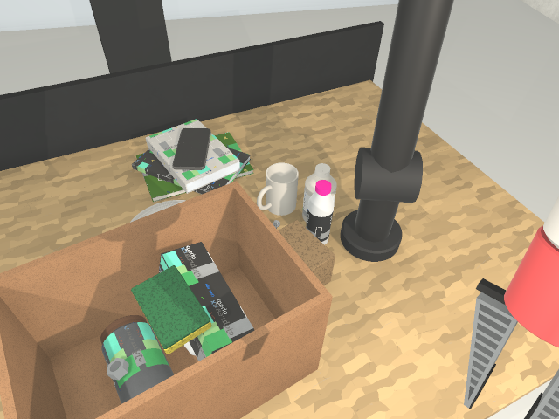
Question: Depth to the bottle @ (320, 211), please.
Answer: 82.2 cm.

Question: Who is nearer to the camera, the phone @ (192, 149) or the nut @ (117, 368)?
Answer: The nut.

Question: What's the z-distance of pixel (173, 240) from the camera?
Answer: 69.7 cm.

